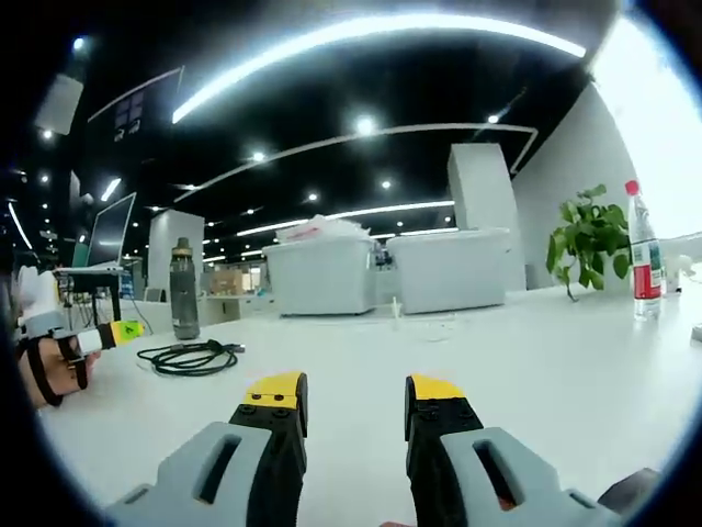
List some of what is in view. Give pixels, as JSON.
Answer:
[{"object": "red-labelled bottle", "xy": [645, 253]}]

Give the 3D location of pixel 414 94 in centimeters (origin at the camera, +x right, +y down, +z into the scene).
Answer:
(61.6, -201.9, 217.7)

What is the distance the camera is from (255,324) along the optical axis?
0.694m

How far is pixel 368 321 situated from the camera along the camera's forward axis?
681 millimetres

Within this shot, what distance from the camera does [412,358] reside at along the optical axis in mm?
309

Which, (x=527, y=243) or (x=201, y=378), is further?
(x=527, y=243)

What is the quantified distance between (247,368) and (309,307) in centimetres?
55.5

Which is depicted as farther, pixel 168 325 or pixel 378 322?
pixel 168 325

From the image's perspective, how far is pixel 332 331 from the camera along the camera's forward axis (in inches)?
22.11

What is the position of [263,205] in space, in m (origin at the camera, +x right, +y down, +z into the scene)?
(-2.284, -1.356, 4.916)

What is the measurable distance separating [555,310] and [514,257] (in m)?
2.471

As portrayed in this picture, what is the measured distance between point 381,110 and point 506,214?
6.815ft

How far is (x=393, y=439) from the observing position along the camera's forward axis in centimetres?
12.8

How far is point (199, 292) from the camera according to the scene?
11.517 feet

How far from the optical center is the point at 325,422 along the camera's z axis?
157mm

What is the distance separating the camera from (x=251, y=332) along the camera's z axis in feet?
1.826

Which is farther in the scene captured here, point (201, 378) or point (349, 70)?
point (349, 70)

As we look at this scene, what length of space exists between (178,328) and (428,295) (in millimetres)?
711
